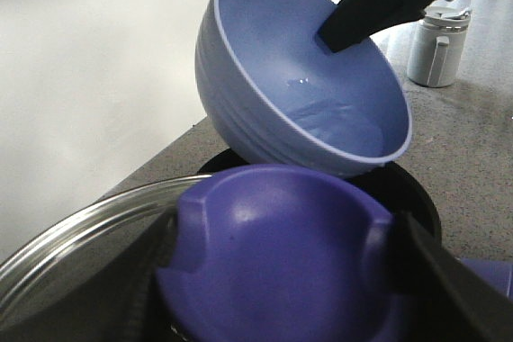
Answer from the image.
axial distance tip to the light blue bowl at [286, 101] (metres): 0.20
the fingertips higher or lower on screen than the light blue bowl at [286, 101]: lower
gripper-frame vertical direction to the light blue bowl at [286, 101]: down
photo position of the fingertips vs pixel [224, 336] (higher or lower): higher
